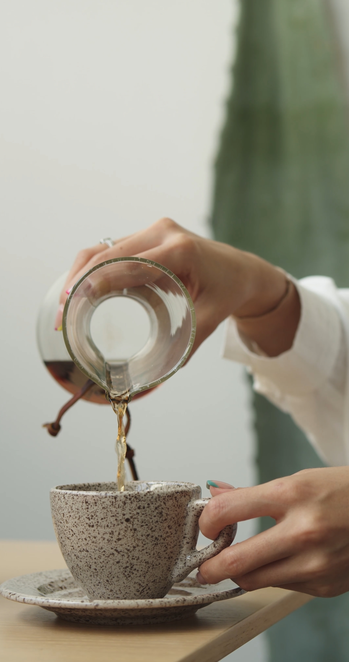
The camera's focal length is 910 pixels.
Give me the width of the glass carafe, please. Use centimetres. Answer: 9.0cm.
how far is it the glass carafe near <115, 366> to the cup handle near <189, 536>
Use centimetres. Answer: 17.9cm.
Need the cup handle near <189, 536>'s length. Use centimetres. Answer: 4.9cm.
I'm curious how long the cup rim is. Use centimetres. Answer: 8.8cm.
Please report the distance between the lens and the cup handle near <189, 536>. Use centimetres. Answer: 51.9cm.
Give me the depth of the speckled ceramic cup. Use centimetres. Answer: 49.9cm.
